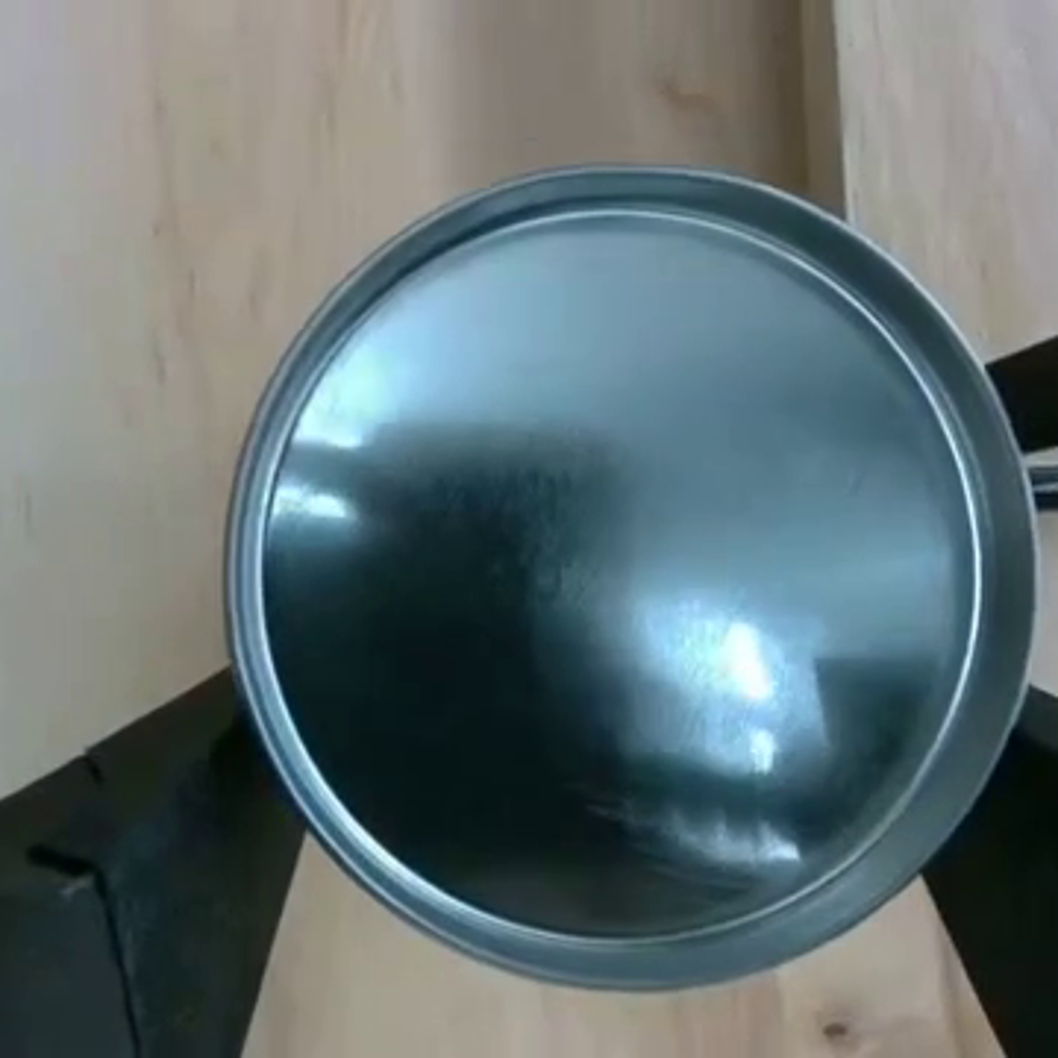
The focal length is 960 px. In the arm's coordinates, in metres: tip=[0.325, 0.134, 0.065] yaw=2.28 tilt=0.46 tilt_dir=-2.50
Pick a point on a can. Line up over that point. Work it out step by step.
Can: at (633, 565)
Where the gripper would land: (622, 687)
Error right in the picture ≈ -0.002 m
Error up in the picture ≈ 0.013 m
Picture right, in the arm's axes = (cos(yaw), sin(yaw)) = (cos(2.28), sin(2.28)) = (-0.651, 0.759)
Picture up, in the arm's axes = (-sin(yaw), cos(yaw)) = (-0.759, -0.651)
Move = error right · picture right + error up · picture up = -0.002 · (-0.651, 0.759) + 0.013 · (-0.759, -0.651) = (-0.009, -0.010) m
Target = tip + move = (0.325, 0.134) + (-0.009, -0.010) = (0.316, 0.124) m
Length of the move = √((-0.009)² + (-0.010)²) = 0.013 m
Lined up already (within 0.02 m)? 0.013 < 0.02, so yes
